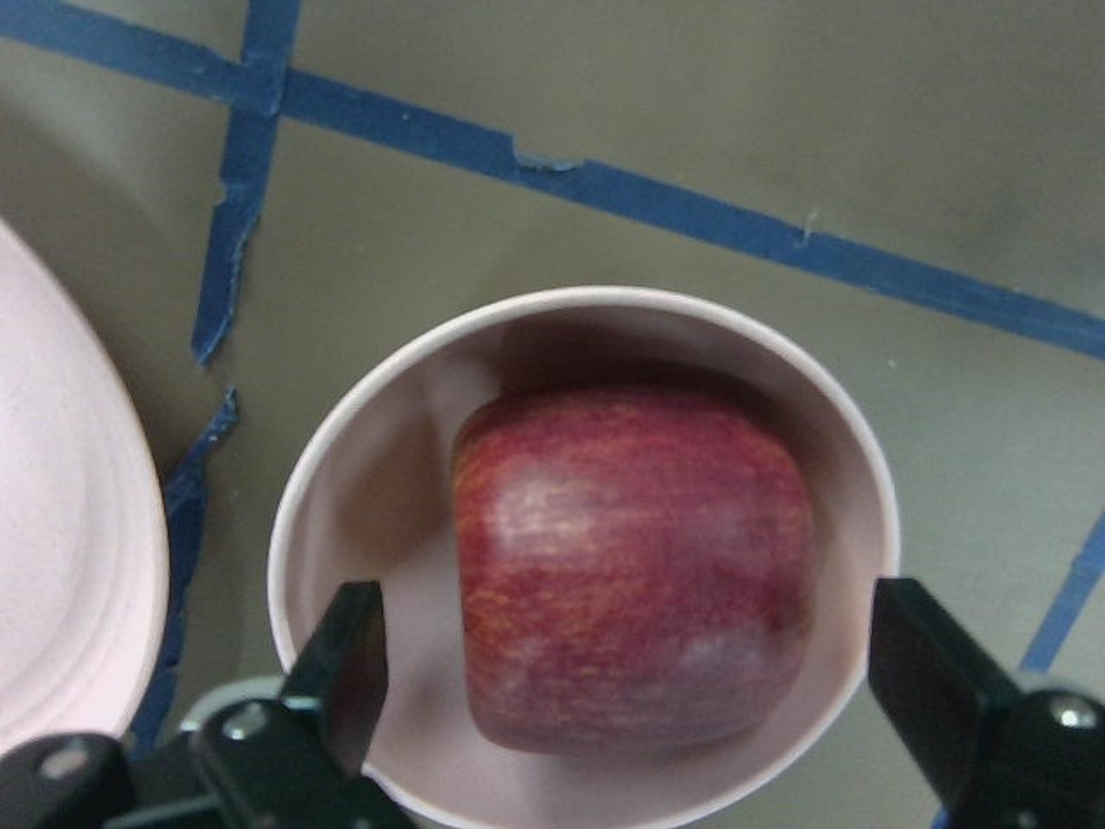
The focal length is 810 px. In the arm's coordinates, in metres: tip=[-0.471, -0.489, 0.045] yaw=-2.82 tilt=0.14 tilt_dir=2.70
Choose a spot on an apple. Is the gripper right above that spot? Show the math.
Apple: pixel (634, 518)
Going straight down, the gripper lands at: (624, 607)
Offset right in the picture ≈ -0.001 m
Offset up in the picture ≈ 0.028 m
Picture right, in the arm's axes = (cos(yaw), sin(yaw)) = (cos(-2.82), sin(-2.82)) = (-0.949, -0.316)
Picture up, in the arm's axes = (-sin(yaw), cos(yaw)) = (0.316, -0.949)
Move = offset right · picture right + offset up · picture up = -0.001 · (-0.949, -0.316) + 0.028 · (0.316, -0.949) = (0.010, -0.026) m
New position = tip + move = (-0.471, -0.489) + (0.010, -0.026) = (-0.461, -0.515) m
Distance to move = √(0.010² + (-0.026)²) = 0.028 m
Lined up (within 0.02 m)? 0.028 ≥ 0.02, so no
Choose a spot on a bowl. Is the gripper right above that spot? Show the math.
Bowl: pixel (363, 513)
Going straight down, the gripper lands at: (624, 607)
Offset right in the picture ≈ -0.053 m
Offset up in the picture ≈ 0.015 m
Picture right, in the arm's axes = (cos(yaw), sin(yaw)) = (cos(-2.82), sin(-2.82)) = (-0.949, -0.316)
Picture up, in the arm's axes = (-sin(yaw), cos(yaw)) = (0.316, -0.949)
Move = offset right · picture right + offset up · picture up = -0.053 · (-0.949, -0.316) + 0.015 · (0.316, -0.949) = (0.055, 0.003) m
New position = tip + move = (-0.471, -0.489) + (0.055, 0.003) = (-0.416, -0.486) m
Distance to move = √(0.055² + 0.003²) = 0.055 m
Lined up (within 0.02 m)? 0.055 ≥ 0.02, so no
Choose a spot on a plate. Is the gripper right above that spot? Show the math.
Plate: pixel (82, 517)
Going straight down, the gripper lands at: (624, 607)
Offset right in the picture ≈ -0.123 m
Offset up in the picture ≈ 0.007 m
Picture right, in the arm's axes = (cos(yaw), sin(yaw)) = (cos(-2.82), sin(-2.82)) = (-0.949, -0.316)
Picture up, in the arm's axes = (-sin(yaw), cos(yaw)) = (0.316, -0.949)
Move = offset right · picture right + offset up · picture up = -0.123 · (-0.949, -0.316) + 0.007 · (0.316, -0.949) = (0.119, 0.032) m
New position = tip + move = (-0.471, -0.489) + (0.119, 0.032) = (-0.352, -0.457) m
Distance to move = √(0.119² + 0.032²) = 0.123 m
Lined up (within 0.02 m)? 0.123 ≥ 0.02, so no
